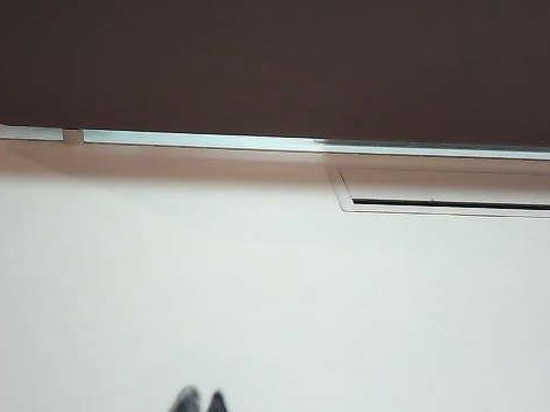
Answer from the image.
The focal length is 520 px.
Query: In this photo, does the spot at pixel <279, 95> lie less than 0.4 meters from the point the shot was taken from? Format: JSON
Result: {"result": false}
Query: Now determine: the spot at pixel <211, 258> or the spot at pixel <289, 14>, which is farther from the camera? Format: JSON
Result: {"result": "spot at pixel <289, 14>"}
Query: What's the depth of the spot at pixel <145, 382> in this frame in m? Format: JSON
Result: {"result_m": 0.317}
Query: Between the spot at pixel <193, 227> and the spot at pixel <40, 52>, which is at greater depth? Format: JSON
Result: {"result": "spot at pixel <40, 52>"}
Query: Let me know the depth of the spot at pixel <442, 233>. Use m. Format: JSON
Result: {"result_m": 0.508}
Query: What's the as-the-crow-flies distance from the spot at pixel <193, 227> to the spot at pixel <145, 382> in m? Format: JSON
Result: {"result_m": 0.193}
